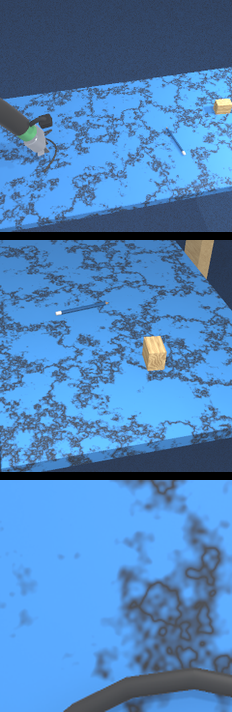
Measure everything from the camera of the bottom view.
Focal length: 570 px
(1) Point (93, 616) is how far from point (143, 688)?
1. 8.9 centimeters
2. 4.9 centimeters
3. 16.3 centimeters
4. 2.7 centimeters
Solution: 4
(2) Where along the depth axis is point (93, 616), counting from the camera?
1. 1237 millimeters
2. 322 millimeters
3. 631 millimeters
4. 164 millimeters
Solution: 4
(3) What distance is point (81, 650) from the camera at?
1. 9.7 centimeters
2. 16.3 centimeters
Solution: 2
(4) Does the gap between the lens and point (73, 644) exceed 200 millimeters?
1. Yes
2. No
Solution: 2
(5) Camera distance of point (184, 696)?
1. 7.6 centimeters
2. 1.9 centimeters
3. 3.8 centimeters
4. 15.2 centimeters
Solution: 4
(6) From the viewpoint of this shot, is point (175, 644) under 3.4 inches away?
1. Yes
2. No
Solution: 2
